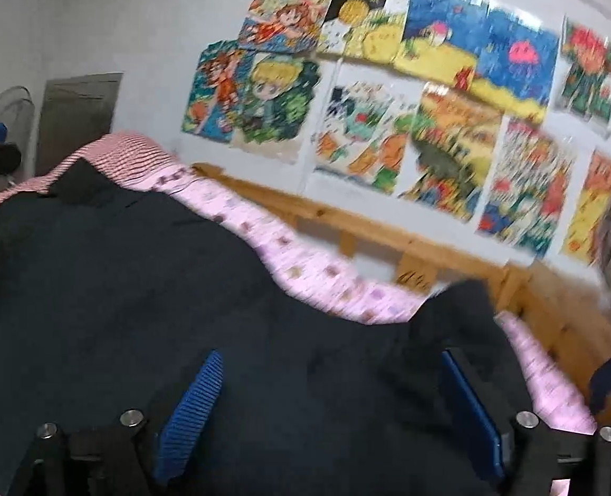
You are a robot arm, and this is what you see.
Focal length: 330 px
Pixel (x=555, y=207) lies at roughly 76.7 centimeters from the camera.
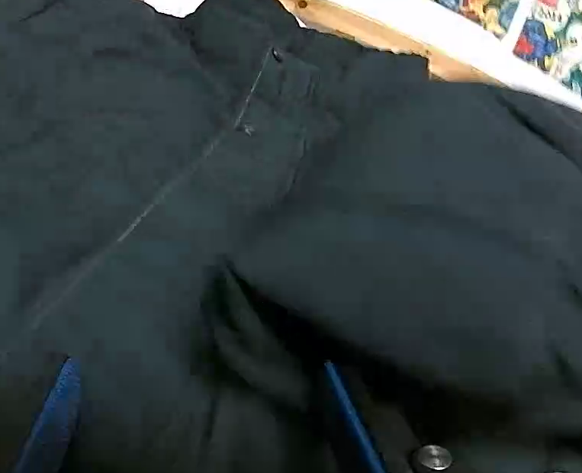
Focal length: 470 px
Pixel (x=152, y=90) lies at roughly 28.9 centimeters from the camera.
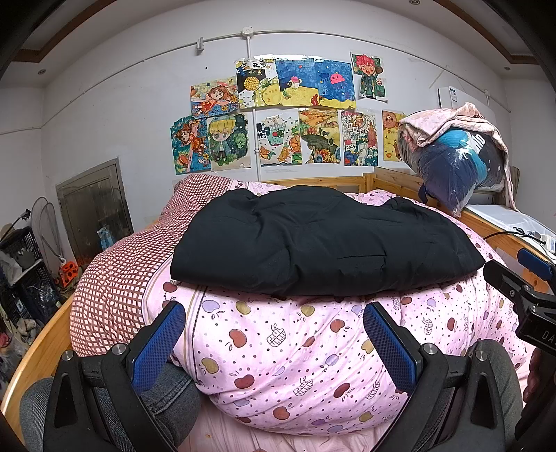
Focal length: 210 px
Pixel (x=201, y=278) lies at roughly 21.9 centimeters from the camera.
